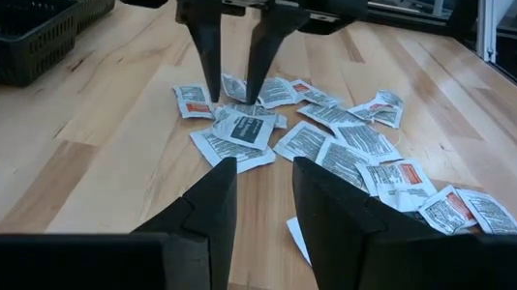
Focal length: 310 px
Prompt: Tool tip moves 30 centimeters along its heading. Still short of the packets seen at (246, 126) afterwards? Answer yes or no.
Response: no

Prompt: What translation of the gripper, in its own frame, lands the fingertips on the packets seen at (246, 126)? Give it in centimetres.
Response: 0.4 left, 4.6 down, 16.3 forward

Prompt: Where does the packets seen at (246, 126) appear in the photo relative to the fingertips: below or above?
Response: above

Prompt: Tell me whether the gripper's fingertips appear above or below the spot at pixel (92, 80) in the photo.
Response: below

